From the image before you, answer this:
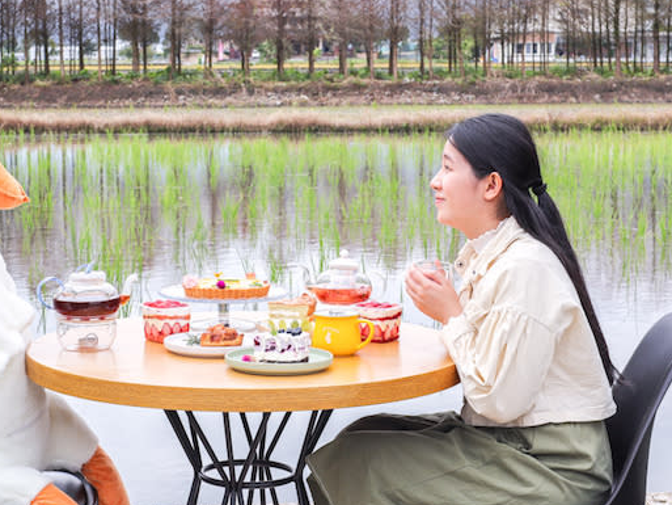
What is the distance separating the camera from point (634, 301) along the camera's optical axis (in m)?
4.85

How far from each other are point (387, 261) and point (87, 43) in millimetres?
2112

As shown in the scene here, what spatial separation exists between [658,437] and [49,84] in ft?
12.0

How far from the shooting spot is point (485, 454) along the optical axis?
1970 millimetres

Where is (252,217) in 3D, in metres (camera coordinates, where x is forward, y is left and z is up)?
(5.37, 0.41, 0.17)

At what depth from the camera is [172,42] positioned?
5.76 meters

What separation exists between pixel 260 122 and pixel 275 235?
48.4 inches

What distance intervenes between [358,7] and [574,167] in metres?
1.50

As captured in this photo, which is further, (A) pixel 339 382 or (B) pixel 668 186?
(B) pixel 668 186

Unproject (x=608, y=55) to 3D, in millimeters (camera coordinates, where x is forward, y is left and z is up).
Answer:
(6325, -1555, 1123)

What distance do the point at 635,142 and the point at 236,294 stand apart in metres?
4.71

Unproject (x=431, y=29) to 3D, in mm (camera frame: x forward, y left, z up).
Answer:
(5916, -514, 1200)

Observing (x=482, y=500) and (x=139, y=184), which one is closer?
(x=482, y=500)

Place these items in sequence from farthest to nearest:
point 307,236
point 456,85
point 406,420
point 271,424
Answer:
point 456,85
point 307,236
point 271,424
point 406,420

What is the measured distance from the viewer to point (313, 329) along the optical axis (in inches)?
80.6

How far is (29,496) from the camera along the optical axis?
1931mm

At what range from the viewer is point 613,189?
5.84 m

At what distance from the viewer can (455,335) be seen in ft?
6.49

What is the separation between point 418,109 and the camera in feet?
20.5

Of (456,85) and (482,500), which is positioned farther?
(456,85)

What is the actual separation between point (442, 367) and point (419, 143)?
460 centimetres

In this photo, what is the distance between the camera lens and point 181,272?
4.88 m

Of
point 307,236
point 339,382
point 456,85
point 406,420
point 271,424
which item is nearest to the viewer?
point 339,382
